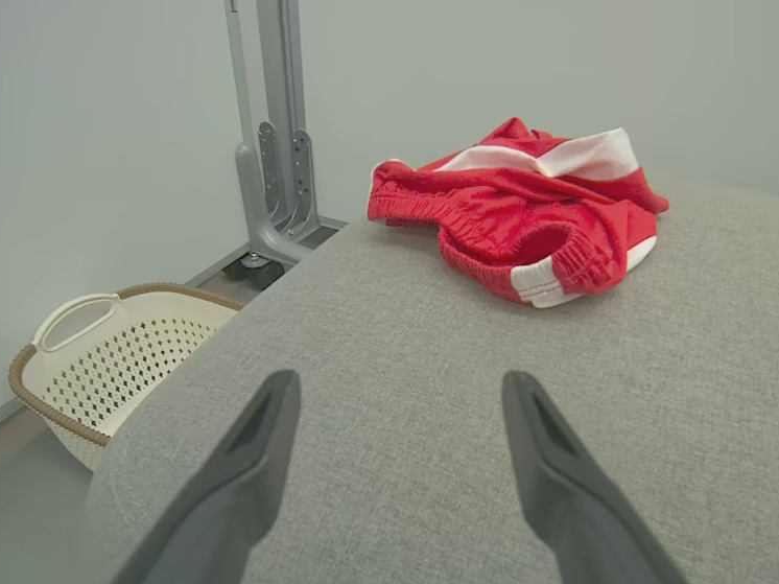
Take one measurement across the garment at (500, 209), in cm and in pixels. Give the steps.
Actual size ≈ 18.3 cm
Endpoints: (370, 196), (655, 225)
Size in the image = √((655 - 370)² + (225 - 196)²) = 286 px
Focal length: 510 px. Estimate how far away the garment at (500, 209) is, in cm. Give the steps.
Depth = focal length · actual size / size in the image = 510 · 18.3 / 286 = 32.6 cm
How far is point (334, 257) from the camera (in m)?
0.349
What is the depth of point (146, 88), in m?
0.616
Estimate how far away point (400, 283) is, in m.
0.304
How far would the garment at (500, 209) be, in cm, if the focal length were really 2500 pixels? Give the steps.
Depth = focal length · actual size / size in the image = 2500 · 18.3 / 286 = 160.0 cm
